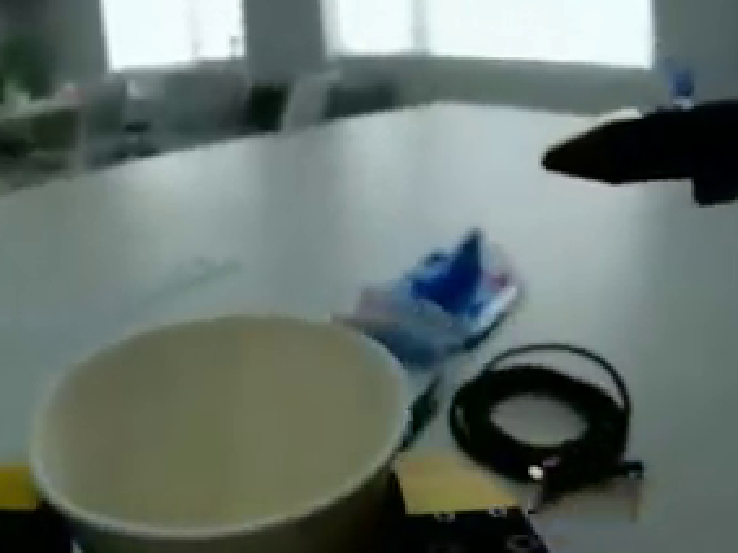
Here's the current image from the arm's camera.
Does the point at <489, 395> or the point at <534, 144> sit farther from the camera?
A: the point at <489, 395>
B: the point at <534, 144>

B: the point at <534, 144>

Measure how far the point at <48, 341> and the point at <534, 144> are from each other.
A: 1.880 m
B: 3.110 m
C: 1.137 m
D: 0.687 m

C: 1.137 m

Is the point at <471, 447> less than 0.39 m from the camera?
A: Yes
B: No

A: Yes

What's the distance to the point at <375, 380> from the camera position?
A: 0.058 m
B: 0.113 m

B: 0.113 m

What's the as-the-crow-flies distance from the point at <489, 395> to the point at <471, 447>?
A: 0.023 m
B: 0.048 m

B: 0.048 m

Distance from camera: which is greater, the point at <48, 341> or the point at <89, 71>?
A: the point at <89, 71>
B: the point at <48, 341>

A: the point at <89, 71>

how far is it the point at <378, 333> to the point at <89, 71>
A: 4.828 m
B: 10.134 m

A: 4.828 m

